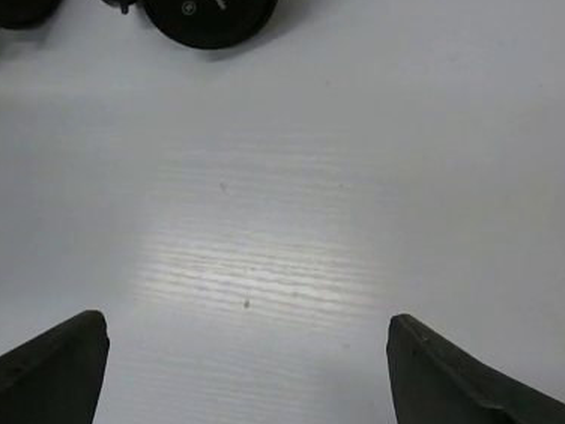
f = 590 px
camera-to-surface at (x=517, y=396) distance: 4 inches.
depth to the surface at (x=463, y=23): 11 inches.
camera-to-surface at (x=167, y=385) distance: 11 inches.
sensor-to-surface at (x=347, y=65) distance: 12 inches.
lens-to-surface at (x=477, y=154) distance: 11 inches.
